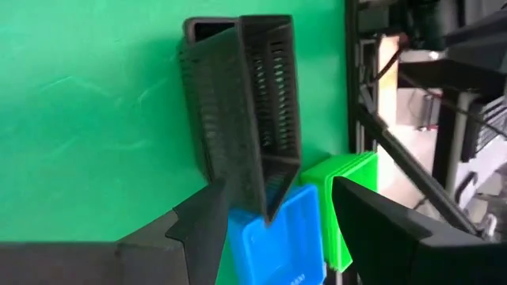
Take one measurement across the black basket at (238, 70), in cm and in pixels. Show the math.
True span ≈ 15.5 cm
Edges: (234, 18), (248, 210)
Span in pixels = sqrt((248 - 234)^2 + (210 - 18)^2) = 193 px
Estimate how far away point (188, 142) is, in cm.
26.7
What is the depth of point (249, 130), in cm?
18.1
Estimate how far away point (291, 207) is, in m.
0.351
